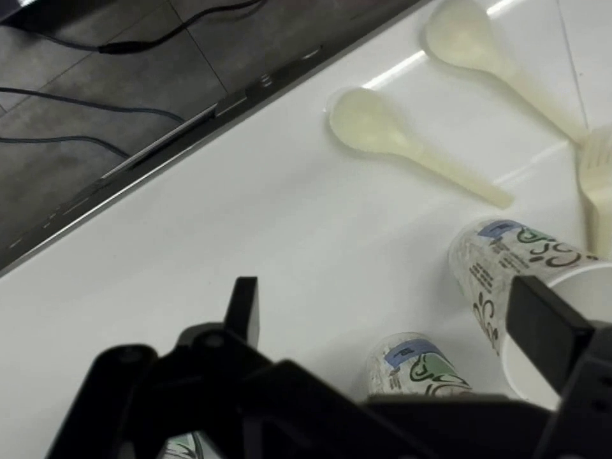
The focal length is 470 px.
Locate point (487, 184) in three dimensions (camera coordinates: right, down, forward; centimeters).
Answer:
(12.6, -3.1, 32.7)

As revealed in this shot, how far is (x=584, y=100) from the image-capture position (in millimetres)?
312

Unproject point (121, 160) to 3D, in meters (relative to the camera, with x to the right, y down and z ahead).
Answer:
(-0.465, -0.174, 1.172)

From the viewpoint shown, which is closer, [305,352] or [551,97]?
[551,97]

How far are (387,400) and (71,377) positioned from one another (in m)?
0.333

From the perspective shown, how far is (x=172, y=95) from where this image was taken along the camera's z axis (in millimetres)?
1126

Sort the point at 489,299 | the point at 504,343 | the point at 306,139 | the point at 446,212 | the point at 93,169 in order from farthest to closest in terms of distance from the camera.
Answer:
the point at 93,169
the point at 446,212
the point at 306,139
the point at 489,299
the point at 504,343

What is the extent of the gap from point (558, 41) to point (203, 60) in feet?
3.096

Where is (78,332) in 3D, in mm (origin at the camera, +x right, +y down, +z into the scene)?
(-168, 76, 342)

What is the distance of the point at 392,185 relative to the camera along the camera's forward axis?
322 mm

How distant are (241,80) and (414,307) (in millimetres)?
907

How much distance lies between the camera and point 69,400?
36.2 cm

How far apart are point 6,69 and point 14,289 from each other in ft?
3.254

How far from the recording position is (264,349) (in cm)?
36.0

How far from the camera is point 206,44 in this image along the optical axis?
3.583 ft

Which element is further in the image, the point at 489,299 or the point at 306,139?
the point at 306,139

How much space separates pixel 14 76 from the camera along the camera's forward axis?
108.7 centimetres

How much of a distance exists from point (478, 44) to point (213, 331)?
10.18 inches

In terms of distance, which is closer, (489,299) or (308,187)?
(489,299)

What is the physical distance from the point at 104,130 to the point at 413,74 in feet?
3.368

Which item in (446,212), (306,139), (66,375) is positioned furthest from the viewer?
(66,375)

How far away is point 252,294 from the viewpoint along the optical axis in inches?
5.54

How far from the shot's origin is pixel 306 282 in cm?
34.3
